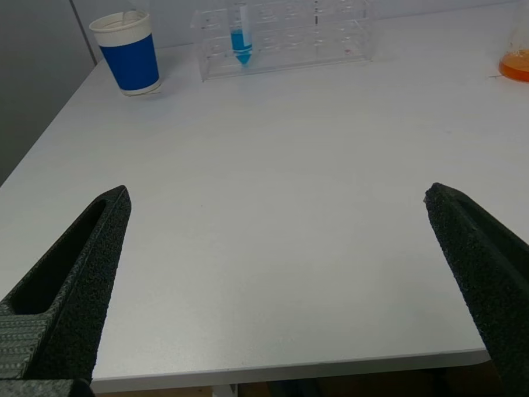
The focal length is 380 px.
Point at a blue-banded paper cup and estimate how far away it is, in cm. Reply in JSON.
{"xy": [123, 38], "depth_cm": 46.2}
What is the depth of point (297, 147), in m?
0.374
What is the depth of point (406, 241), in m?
0.269
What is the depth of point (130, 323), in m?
0.251
